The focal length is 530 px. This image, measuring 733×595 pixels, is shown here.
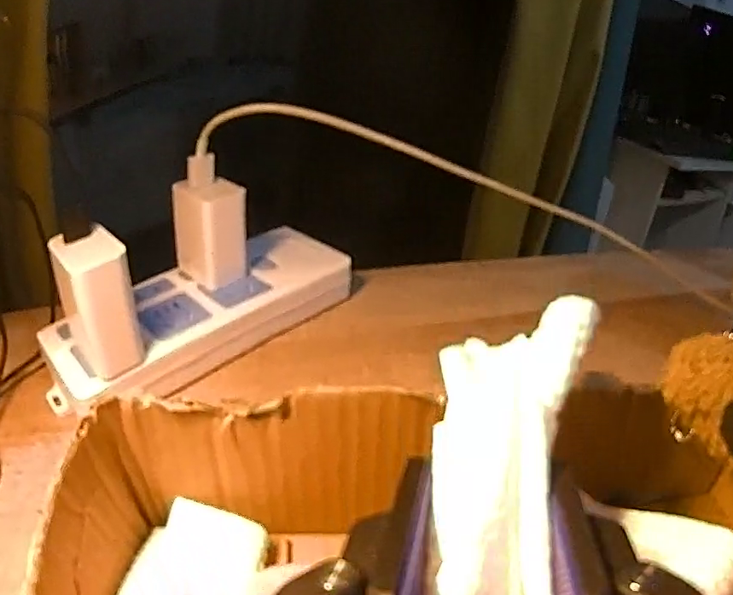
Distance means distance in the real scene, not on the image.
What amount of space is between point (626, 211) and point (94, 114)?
3.334 feet

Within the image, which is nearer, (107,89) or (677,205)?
(107,89)

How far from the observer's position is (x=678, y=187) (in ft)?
3.290

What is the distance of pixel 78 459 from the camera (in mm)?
133

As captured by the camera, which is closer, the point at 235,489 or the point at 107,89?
the point at 235,489

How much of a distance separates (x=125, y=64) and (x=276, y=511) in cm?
52.9

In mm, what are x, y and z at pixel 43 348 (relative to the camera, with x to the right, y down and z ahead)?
(-175, 21, 240)

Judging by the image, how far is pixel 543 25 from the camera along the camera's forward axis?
2.266 feet

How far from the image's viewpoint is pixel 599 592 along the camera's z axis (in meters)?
0.065

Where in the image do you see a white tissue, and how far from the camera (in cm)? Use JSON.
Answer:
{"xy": [504, 480], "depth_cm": 10.3}

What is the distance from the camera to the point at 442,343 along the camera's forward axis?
0.306 metres

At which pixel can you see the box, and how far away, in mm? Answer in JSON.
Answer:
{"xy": [282, 446], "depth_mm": 164}

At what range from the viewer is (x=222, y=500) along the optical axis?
0.568 feet

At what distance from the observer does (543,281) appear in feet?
1.244

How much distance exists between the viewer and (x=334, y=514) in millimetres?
180

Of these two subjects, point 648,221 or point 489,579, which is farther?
point 648,221

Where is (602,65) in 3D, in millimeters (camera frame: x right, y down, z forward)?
(396, -429, 800)

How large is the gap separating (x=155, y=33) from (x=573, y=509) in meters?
0.621

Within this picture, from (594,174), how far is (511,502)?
0.963 metres
